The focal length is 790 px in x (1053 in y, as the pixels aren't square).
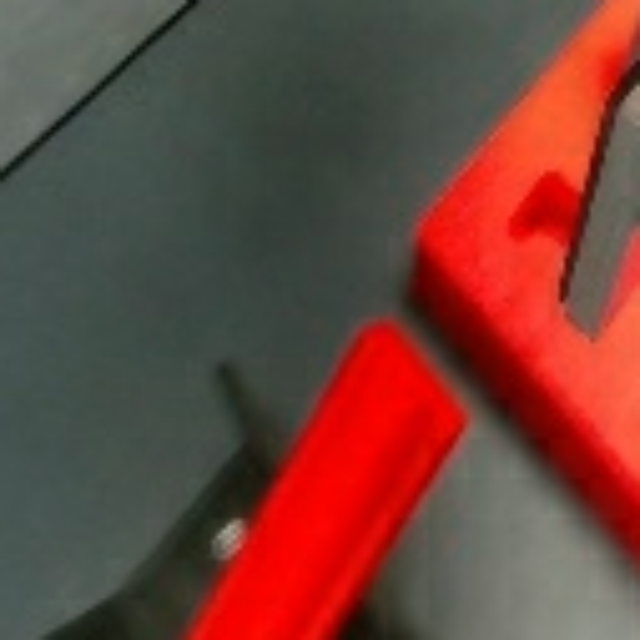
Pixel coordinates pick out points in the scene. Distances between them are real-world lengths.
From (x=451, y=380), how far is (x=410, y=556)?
0.06 metres

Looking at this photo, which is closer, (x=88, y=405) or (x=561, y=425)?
(x=561, y=425)

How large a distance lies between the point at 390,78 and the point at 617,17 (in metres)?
0.12

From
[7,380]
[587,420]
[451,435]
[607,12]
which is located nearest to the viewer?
[451,435]

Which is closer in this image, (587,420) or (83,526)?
(587,420)

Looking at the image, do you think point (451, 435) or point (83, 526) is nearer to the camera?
point (451, 435)

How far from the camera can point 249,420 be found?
0.983 ft

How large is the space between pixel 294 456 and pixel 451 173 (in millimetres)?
172

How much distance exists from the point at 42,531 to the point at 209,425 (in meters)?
0.08

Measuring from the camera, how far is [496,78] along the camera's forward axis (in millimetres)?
409

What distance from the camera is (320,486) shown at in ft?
0.89

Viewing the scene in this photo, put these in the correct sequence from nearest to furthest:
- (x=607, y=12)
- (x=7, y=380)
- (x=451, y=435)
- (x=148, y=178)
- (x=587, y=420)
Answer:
(x=451, y=435), (x=587, y=420), (x=607, y=12), (x=7, y=380), (x=148, y=178)

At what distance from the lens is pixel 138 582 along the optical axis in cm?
34.2

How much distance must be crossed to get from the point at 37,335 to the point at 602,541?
0.884ft

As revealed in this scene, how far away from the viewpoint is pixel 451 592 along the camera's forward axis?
337 millimetres

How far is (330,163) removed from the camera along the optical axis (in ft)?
1.32

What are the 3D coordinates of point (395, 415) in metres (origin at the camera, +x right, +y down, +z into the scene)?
(0.025, 0.023, 0.260)

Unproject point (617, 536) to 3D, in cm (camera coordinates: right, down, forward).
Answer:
(12.8, 7.0, 33.5)

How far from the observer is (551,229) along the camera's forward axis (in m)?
0.35

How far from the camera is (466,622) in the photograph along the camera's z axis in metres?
0.33

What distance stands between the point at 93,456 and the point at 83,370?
3.2 cm

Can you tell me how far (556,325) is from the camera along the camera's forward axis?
12.37 inches

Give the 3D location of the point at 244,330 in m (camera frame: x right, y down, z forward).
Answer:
(-0.035, 0.003, 0.379)
